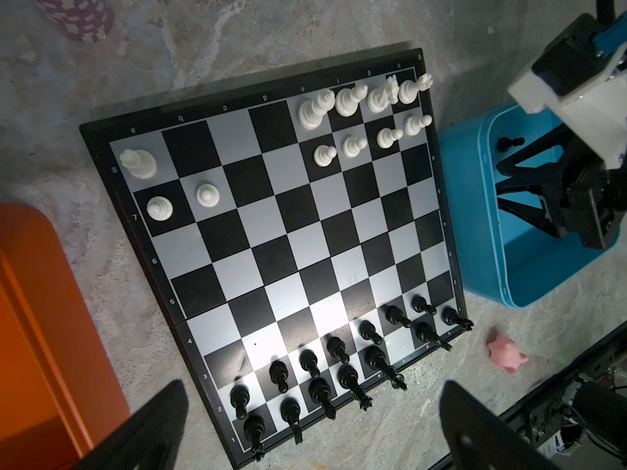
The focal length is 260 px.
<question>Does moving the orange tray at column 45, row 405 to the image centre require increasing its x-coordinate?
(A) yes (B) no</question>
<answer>(A) yes</answer>
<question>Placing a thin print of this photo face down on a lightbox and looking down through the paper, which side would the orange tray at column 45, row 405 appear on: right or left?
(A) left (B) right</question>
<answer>(B) right</answer>
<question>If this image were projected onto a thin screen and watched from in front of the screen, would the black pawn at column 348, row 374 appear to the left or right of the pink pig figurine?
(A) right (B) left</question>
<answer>(B) left</answer>
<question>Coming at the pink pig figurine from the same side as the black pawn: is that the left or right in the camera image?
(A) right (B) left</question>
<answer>(B) left</answer>
